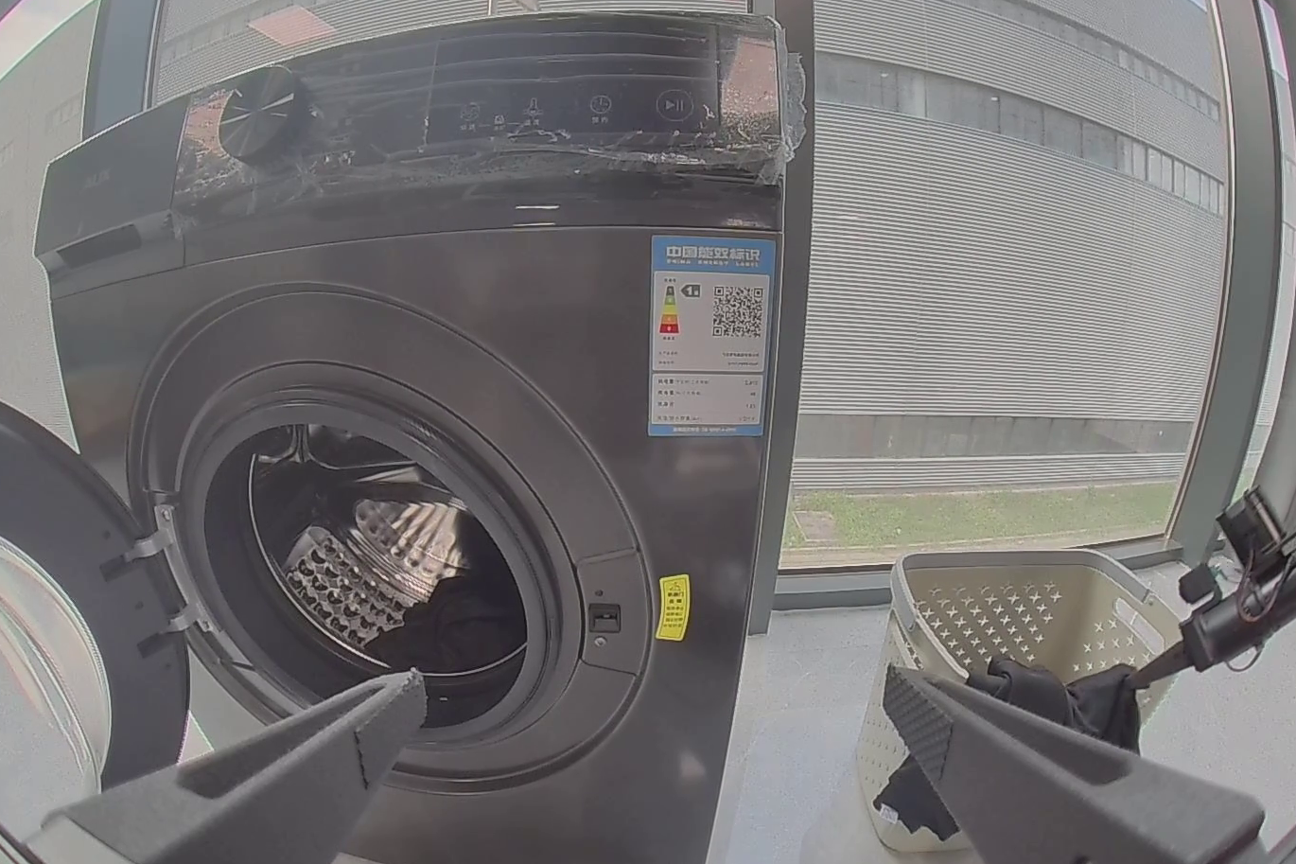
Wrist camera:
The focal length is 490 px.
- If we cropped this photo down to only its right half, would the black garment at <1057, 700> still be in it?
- yes
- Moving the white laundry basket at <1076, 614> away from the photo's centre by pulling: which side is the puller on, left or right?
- right
